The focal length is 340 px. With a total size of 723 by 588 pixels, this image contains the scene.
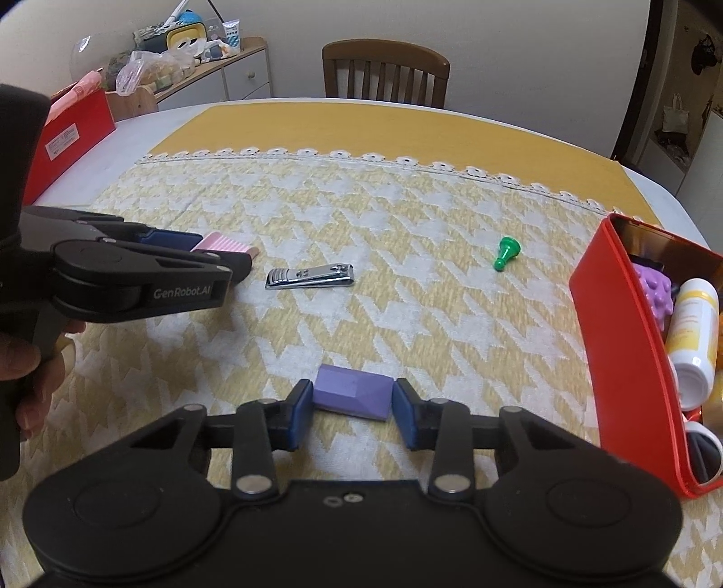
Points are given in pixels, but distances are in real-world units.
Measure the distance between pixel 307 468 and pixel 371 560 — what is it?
11.8cm

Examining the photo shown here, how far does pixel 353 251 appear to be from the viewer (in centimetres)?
23.6

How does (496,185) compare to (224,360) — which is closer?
(224,360)

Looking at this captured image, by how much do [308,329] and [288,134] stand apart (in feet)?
0.931

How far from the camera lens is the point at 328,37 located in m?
0.844

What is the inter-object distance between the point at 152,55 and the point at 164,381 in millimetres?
754

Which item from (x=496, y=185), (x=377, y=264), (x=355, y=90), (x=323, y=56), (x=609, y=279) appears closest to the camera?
(x=609, y=279)

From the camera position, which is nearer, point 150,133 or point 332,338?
point 332,338

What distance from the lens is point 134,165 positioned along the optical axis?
35.6 centimetres

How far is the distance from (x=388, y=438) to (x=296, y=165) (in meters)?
0.272

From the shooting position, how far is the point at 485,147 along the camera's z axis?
0.346 meters

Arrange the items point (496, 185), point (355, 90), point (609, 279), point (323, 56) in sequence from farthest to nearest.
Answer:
point (355, 90) → point (323, 56) → point (496, 185) → point (609, 279)

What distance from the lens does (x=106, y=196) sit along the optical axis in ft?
1.031

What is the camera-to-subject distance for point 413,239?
243mm

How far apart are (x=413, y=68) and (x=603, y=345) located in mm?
949

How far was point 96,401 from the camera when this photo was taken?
6.39 inches

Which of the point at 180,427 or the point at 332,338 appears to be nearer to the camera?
the point at 180,427

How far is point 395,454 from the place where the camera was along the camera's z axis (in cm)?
15.1

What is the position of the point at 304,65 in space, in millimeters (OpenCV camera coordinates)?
(-175, -844, 941)

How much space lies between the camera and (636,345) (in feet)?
0.422

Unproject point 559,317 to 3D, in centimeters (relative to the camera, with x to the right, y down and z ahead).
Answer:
(14.0, 0.6, 19.9)

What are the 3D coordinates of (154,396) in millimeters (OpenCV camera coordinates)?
(-118, 52, 168)

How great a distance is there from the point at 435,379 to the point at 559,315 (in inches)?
4.14
